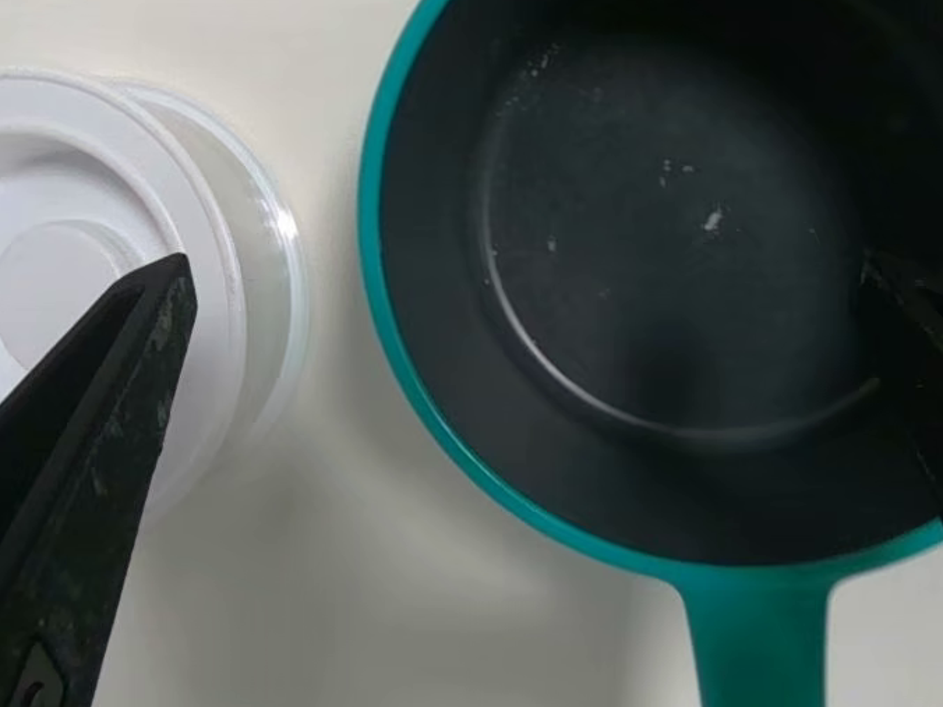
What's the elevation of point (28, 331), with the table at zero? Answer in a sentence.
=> Its height is 0.025 m.
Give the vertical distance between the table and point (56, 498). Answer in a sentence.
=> Its height is 0.136 m.
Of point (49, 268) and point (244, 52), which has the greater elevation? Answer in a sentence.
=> It's point (49, 268).
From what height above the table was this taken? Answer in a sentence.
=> It's 0.202 m up.
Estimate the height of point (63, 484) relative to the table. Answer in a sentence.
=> Its height is 0.134 m.
